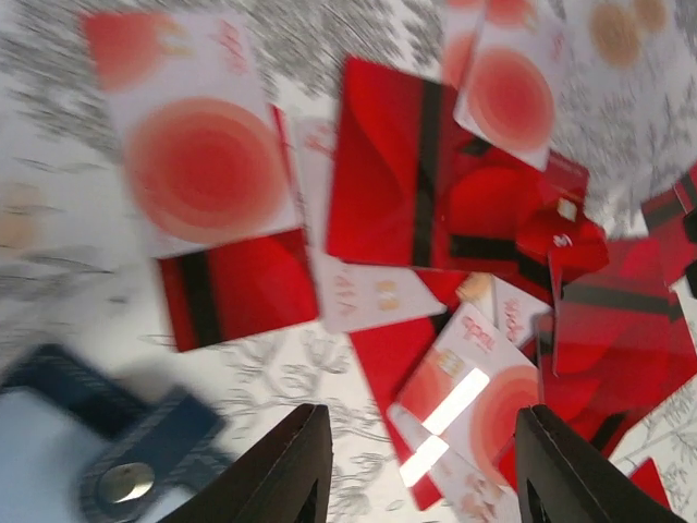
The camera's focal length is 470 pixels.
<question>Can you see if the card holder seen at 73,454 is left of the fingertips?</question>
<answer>yes</answer>
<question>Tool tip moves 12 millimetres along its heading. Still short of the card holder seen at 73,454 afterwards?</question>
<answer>yes</answer>
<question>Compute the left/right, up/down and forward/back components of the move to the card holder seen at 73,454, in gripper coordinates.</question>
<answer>left: 104 millimetres, down: 39 millimetres, forward: 28 millimetres</answer>
